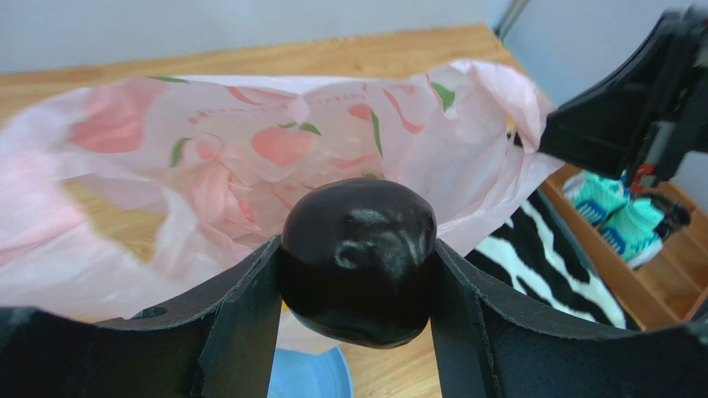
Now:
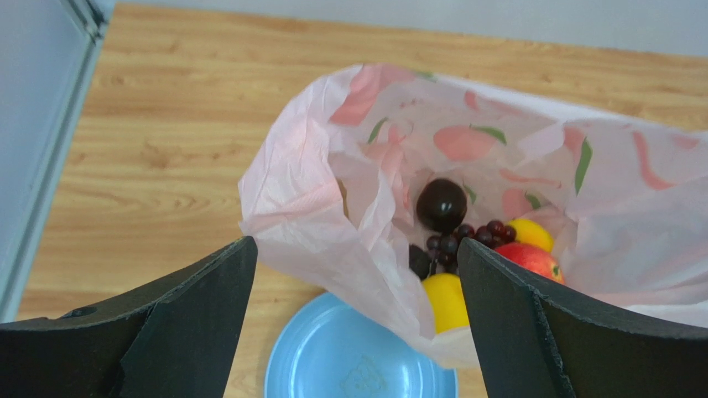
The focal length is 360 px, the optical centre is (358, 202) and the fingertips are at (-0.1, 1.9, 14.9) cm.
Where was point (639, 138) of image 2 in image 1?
[389, 95]
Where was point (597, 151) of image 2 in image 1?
[379, 116]
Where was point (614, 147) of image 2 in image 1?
[385, 109]
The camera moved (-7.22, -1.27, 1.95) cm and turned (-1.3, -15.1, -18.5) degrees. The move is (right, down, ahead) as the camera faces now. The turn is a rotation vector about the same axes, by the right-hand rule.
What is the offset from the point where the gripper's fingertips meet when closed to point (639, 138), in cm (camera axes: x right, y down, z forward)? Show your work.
Same point in image 1: (389, 95)
Lens distortion: small
Without the rotation = (389, 95) rotated by (1.3, 15.1, 18.5) degrees = (526, 111)
Shift in x = 526 − 639 = -113 px
Pixels from centre = 526 − 358 = 168 px
Depth = (focal length × move right − pixels from centre × move ahead) / shift = (360 × (-7.22) − 168 × 1.95) / (-113) = (-2599.2 − 327.6) / (-113) = -2926.8 / (-113) = 25.9 cm
Right of the camera ≈ 20.5 cm
Down from the camera ≈ -4.7 cm
From the fingertips = (right, down, depth) − fingertips = (20.5, -4.7, 25.9) − (-0.1, 1.9, 14.9) = (20.6, -6.6, 11.0) cm
Between the fingers? no
